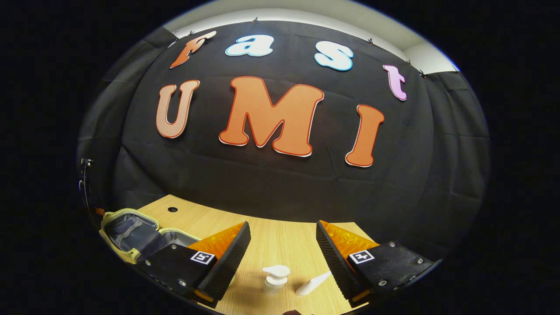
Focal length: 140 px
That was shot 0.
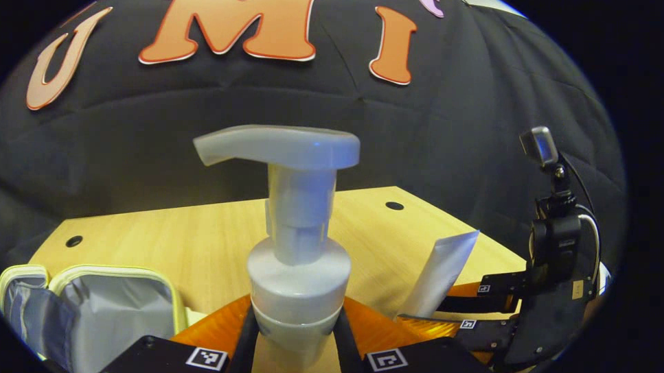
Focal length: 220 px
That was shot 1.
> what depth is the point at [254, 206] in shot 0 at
58.5 cm
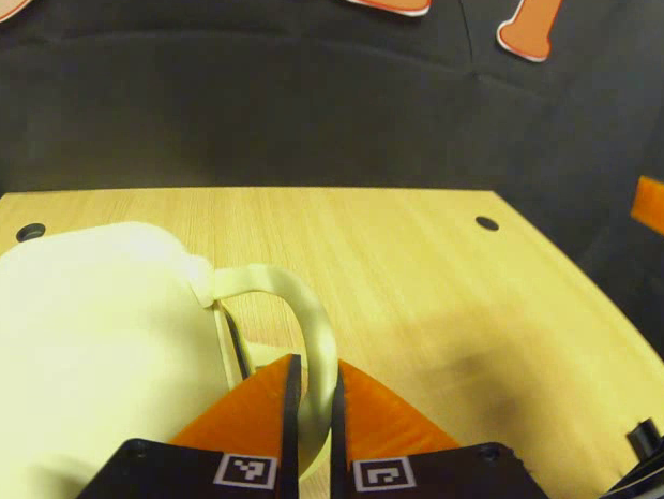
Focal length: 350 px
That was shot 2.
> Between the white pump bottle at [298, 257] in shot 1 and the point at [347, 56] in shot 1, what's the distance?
56.1 cm
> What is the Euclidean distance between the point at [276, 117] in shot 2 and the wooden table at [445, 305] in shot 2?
43.3 cm
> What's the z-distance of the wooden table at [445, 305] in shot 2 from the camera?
47.9 cm
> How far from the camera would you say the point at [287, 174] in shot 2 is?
64.5 cm
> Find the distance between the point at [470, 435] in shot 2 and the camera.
31.7 cm
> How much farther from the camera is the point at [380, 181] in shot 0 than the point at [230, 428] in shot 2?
46.7 cm
